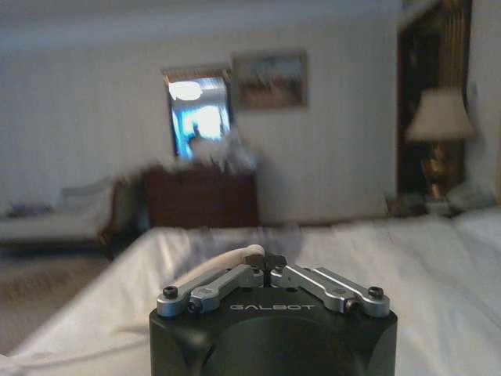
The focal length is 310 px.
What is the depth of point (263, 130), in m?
3.487
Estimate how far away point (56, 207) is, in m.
3.716
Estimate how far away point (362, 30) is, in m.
3.235
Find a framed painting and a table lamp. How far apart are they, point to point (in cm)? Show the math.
Framed painting: at (268, 78), depth: about 337.8 cm
Table lamp: at (438, 117), depth: about 201.5 cm
Difference across the image: about 128.0 cm
Depth difference = 337.8 - 201.5 = 136.3 cm
Total distance = sqrt(difference across the image^2 + depth difference^2) = sqrt(128.0^2 + 136.3^2) = 187.0 cm
